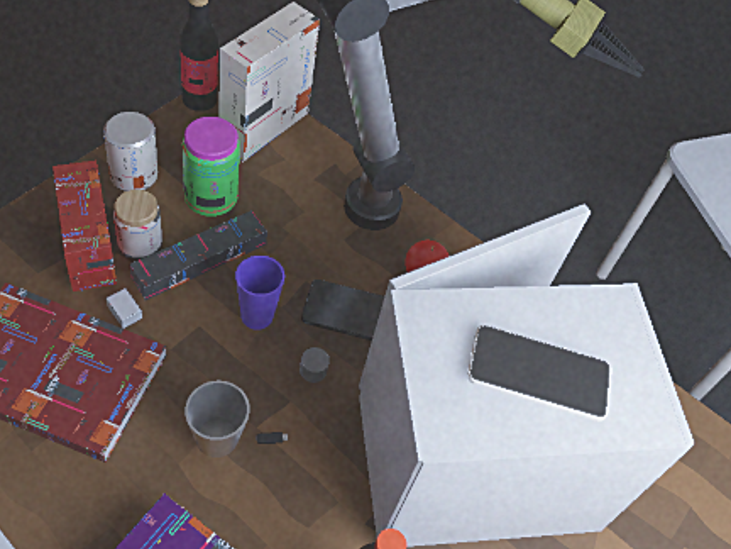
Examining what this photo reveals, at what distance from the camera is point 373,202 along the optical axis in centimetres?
136.2

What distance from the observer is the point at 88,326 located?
3.952 ft

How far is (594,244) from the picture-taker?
7.383 feet

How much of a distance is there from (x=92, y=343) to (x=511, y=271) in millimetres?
568

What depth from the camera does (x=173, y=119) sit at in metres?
1.466

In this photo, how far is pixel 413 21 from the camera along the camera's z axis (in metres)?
2.642

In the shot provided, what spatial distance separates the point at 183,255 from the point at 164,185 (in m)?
0.166

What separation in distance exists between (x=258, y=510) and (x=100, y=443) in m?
0.215

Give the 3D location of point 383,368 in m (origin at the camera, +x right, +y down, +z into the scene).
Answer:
(0.022, 0.112, 1.062)

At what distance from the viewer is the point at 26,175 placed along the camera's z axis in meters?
2.123

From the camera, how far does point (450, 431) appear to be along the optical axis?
0.919m

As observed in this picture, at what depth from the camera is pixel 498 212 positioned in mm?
2265

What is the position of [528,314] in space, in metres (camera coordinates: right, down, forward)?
(0.188, 0.045, 1.013)

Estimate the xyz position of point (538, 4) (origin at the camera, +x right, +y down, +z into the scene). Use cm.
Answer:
(28.1, -43.5, 139.3)

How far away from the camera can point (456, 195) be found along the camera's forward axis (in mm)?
2277
